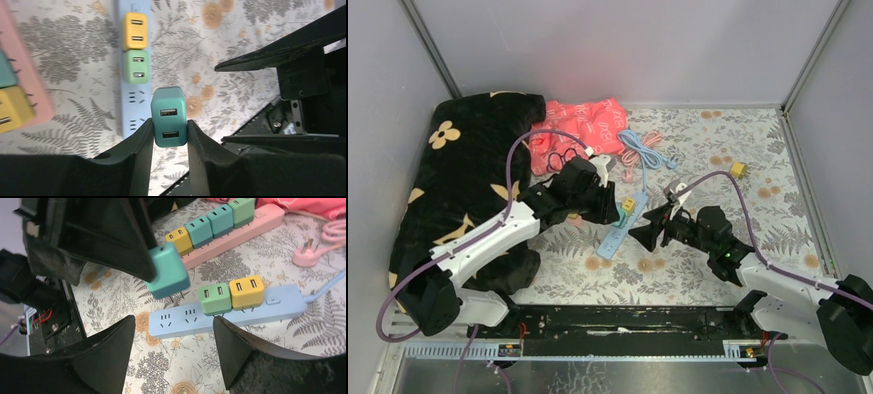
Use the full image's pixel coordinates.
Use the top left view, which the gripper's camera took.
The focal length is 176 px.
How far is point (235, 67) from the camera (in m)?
0.175
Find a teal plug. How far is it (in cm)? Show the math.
Pixel: (169, 116)
Opposite edges: (152, 118), (186, 115)
Size in pixels = √((186 - 152)² + (118 - 115)²) = 34 px
True size ≈ 2.5 cm
Depth = focal length × true size / size in pixels = 176 × 2.5 / 34 = 12.9 cm
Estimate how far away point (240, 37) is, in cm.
35.3
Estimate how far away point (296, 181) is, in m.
0.031
